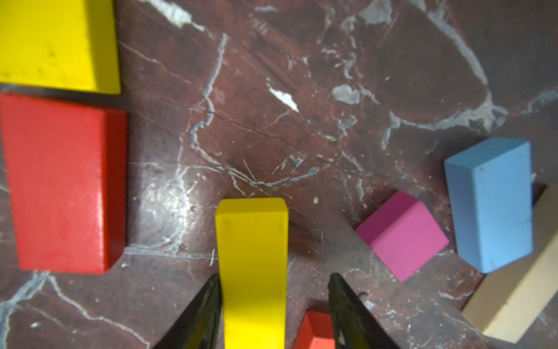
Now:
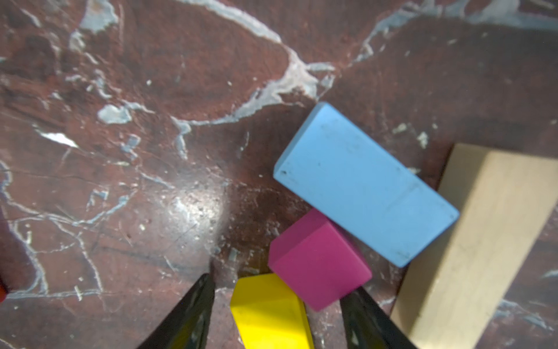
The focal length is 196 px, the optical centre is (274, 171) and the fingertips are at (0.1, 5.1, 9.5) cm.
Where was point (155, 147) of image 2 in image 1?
[365, 131]
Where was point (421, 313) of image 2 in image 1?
[495, 318]
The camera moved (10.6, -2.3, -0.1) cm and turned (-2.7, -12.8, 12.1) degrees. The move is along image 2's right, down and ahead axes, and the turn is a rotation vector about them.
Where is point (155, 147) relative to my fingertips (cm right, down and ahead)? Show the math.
Same point in image 1: (365, 131)
Lens distortion: small
Corrected for the turn = (365, 131) rotated by (2.7, 12.8, -12.1) degrees = (413, 89)
Shift in x = 413 - 155 = 258 px
Pixels from centre = 413 - 274 = 139 px
Depth = (focal length · move right - pixels from centre · move ahead) / shift = (196 · 10.6 - 139 · (-0.1)) / 258 = (2077.6 - (-13.9)) / 258 = 2091.5 / 258 = 8.1 cm
Right of the camera = (x - centre x) · depth / focal length = (155 - 274) · 8.1 / 196 = -4.9 cm
Down from the camera = (y - centre y) · depth / focal length = (147 - 171) · 8.1 / 196 = -1.0 cm
Offset = (right, down, depth) - fingertips = (-4.9, -1.0, 8.1) - (0.1, 5.1, 9.5) = (-5.0, -6.1, -1.4) cm
Is that point where the fingertips would close? no
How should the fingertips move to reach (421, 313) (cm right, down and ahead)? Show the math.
Same point in image 1: (495, 318)
Lens distortion: small
Corrected for the turn = (495, 318) rotated by (2.7, 12.8, -12.1) degrees = (659, 286)
Shift in x = 659 - 421 = 238 px
Pixels from centre = 659 - 274 = 385 px
Depth = (focal length · move right - pixels from centre · move ahead) / shift = (196 · 10.6 - 385 · (-0.1)) / 238 = (2077.6 - (-38.5)) / 238 = 2116.1 / 238 = 8.9 cm
Right of the camera ≈ 6.7 cm
Down from the camera ≈ 6.0 cm
Offset = (right, down, depth) - fingertips = (6.7, 6.0, 8.9) - (0.1, 5.1, 9.5) = (6.6, 0.9, -0.6) cm
Is that point where the fingertips would close? no
